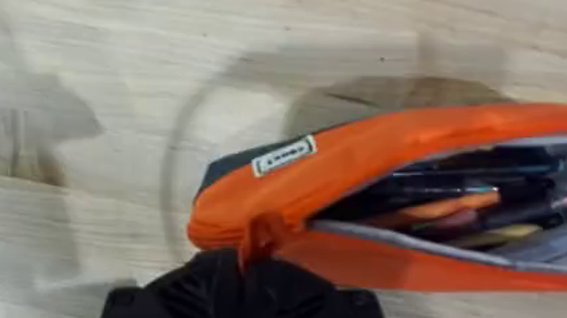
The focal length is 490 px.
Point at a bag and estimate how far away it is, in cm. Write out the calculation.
Location: (281, 187)
Edge pixels: (412, 110), (412, 289)
Span in pixels = 289 − 110 = 179 px
Physical span ≈ 8.7 cm
Depth = focal length × physical span / span in pixels = 490 × 8.7 / 179 = 23.8 cm
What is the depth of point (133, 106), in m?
0.32
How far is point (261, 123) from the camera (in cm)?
31.2
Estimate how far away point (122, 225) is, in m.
0.33
